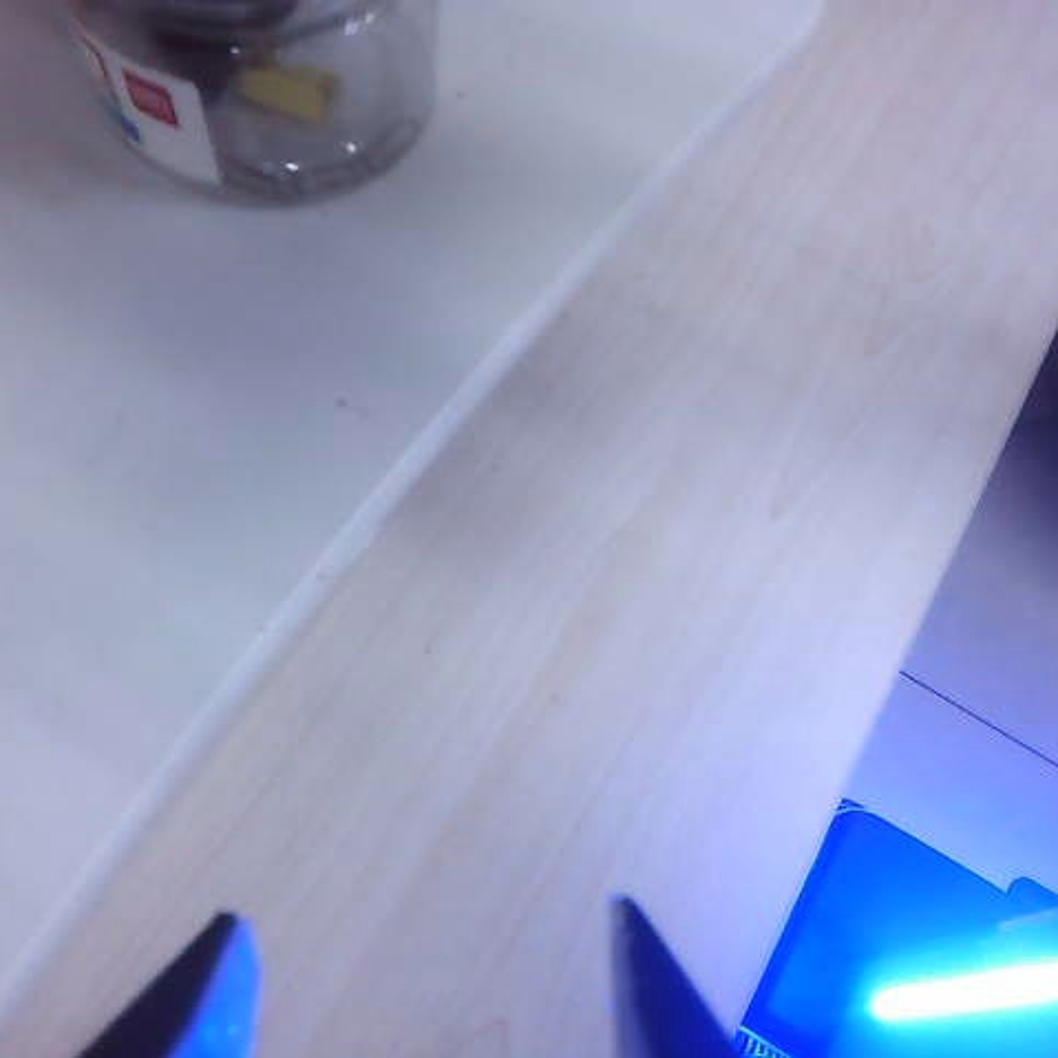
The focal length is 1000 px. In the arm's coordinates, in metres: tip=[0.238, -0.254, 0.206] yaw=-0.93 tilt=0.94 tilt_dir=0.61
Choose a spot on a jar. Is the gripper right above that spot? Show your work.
Jar: at (286, 100)
Where the gripper would land: (450, 976)
Gap right in the picture ~ -0.052 m
Gap up in the picture ~ 0.202 m
Picture right, in the arm's axes = (cos(yaw), sin(yaw)) = (cos(-0.93), sin(-0.93)) = (0.598, -0.802)
Picture up, in the arm's axes = (-sin(yaw), cos(yaw)) = (0.802, 0.598)
Move = gap right * picture right + gap up * picture up = -0.052 * (0.598, -0.802) + 0.202 * (0.802, 0.598) = (0.131, 0.163) m
New position = tip + move = (0.238, -0.254) + (0.131, 0.163) = (0.369, -0.091) m
Length of the move = sqrt(0.131**2 + 0.163**2) = 0.209 m
Lined up (within 0.02 m)? 0.209 >= 0.02, so no
